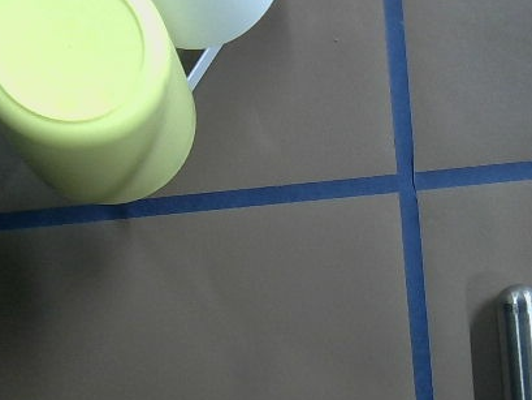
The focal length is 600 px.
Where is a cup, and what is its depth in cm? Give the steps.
Location: (76, 68)
Edges: (0, 124), (167, 33)
Size in pixels = √((167 - 0)² + (124 - 33)²) = 190 px
Real size ≈ 5.6 cm
Depth = focal length · real size / size in pixels = 600 · 5.6 / 190 = 17.7 cm
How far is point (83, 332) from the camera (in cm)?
33.8
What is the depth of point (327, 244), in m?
0.33
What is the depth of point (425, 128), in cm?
32.4
